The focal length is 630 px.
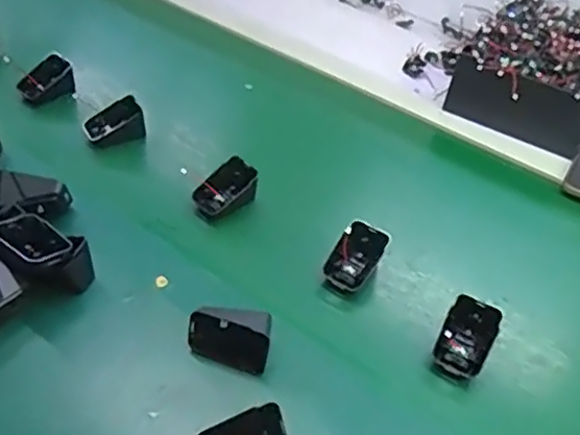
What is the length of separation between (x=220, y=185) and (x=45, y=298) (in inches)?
8.33

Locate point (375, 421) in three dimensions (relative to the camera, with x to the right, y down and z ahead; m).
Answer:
(0.068, 0.164, 0.508)

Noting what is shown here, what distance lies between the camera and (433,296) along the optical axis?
60.7 cm

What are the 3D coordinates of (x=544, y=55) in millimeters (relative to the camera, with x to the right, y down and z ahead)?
(321, -204, 806)

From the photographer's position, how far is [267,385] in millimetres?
514

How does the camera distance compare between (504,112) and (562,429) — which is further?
(504,112)

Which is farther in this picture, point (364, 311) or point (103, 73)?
point (103, 73)

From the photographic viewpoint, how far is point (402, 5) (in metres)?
1.057

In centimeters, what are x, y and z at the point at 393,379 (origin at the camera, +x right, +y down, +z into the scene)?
(8.9, 13.8, 54.1)

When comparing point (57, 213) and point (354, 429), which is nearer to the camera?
point (354, 429)

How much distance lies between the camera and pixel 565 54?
0.814 m

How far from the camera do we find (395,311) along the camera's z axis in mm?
595

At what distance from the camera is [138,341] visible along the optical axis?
0.537 metres

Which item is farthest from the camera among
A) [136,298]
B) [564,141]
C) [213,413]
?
[564,141]

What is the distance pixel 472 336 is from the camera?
551 millimetres

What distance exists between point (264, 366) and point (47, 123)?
446mm

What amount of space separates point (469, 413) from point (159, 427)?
0.252 m

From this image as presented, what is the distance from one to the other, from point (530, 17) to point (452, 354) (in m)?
0.536

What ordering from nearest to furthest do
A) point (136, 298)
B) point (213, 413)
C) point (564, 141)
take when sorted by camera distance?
point (213, 413)
point (136, 298)
point (564, 141)

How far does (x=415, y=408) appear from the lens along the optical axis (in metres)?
0.522

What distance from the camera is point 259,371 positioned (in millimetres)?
516

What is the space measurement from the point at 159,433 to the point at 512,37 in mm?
662

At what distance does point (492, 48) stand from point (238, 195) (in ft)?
1.301
